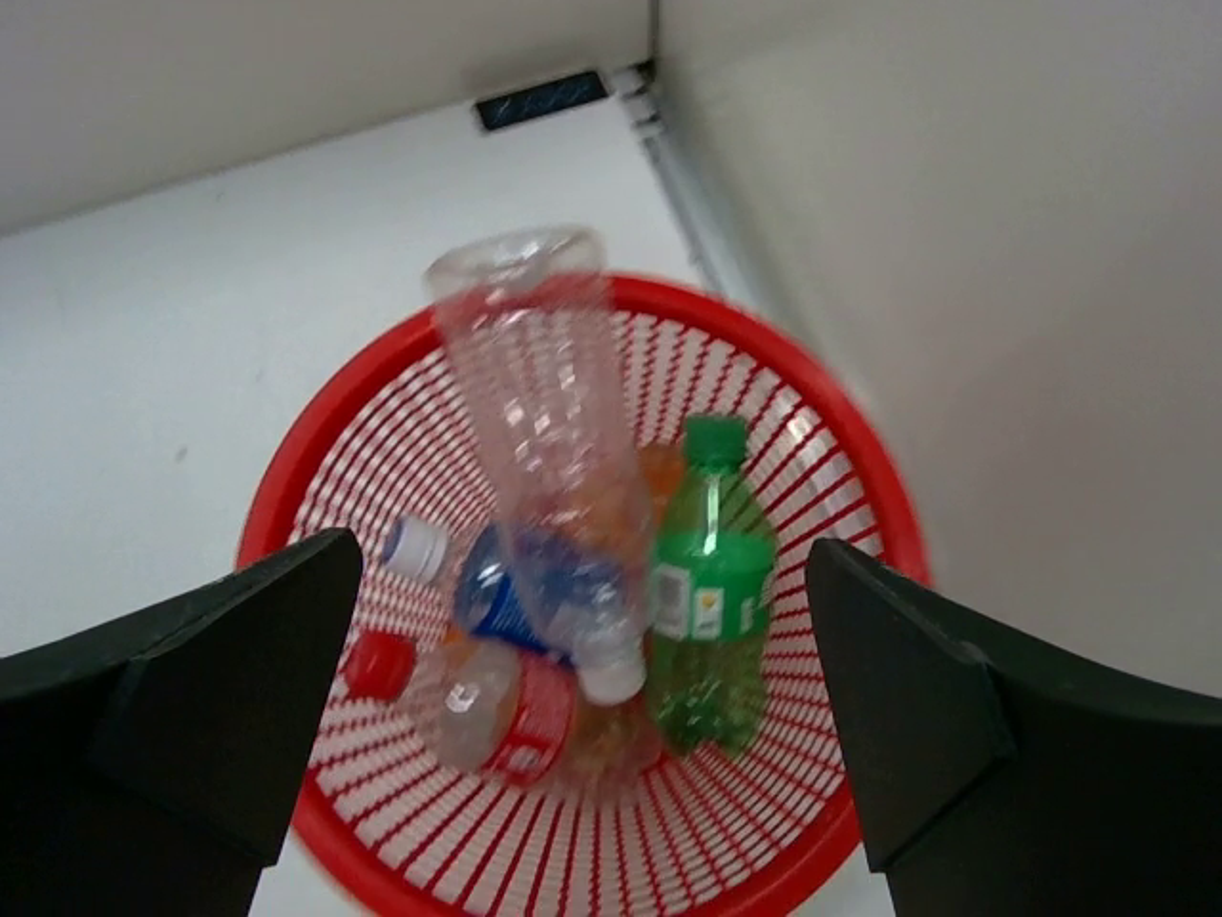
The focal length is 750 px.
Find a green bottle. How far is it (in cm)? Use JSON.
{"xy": [715, 554], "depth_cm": 31.4}
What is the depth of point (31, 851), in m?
0.068
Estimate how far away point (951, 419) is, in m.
0.415
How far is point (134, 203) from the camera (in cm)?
57.1
